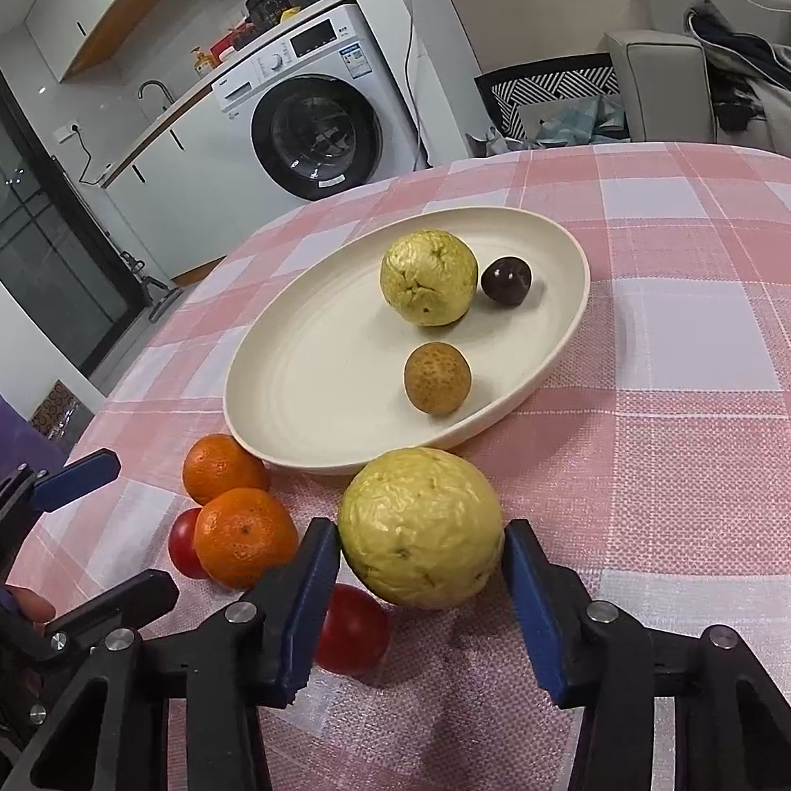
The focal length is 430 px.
Which way, closer to the camera or farther from it, must the small dark round fruit at [506, 281] be carried to arrive at the yellow-green guava at [420, 526]?
A) closer
B) farther
Answer:
A) closer
Does the width of the brown longan at [438, 377] exceed 1 cm?
A) Yes
B) No
Answer:
A) Yes
Imagine someone sliding the small dark round fruit at [506, 281] over to the cream plate at [330, 391]. Right or left, in the image?
A) right
B) left
Answer:
B) left
So to get the brown longan at [438, 377] to the yellow-green guava at [420, 526], are we moving it closer to the camera or farther from the camera?
A) farther
B) closer
Answer:
B) closer
From what you can see on screen, is the small dark round fruit at [506, 281] up or down from the yellow-green guava at [420, 526]?
A) down
B) up
Answer:
B) up
